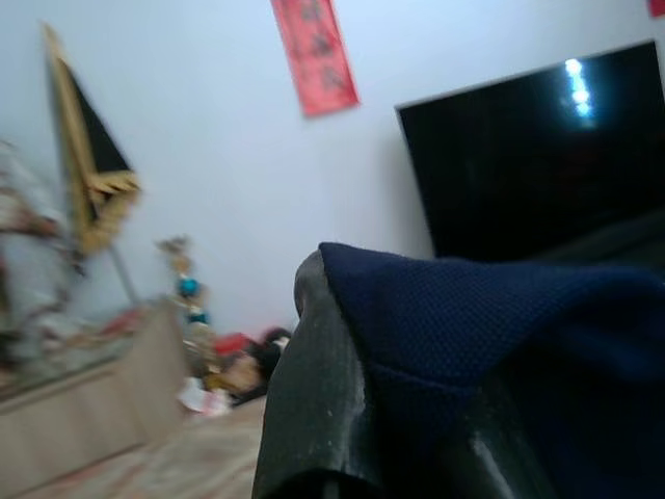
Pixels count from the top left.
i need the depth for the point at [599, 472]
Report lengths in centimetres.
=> About 7 cm.
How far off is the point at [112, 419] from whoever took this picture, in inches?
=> Approximately 32 in.
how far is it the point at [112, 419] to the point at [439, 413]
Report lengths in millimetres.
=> Somewhere around 919 mm.
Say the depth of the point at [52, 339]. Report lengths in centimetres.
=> 97 cm from the camera.
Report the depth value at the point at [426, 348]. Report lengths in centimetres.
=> Close to 6 cm.
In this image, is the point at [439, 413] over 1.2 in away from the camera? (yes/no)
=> Yes.
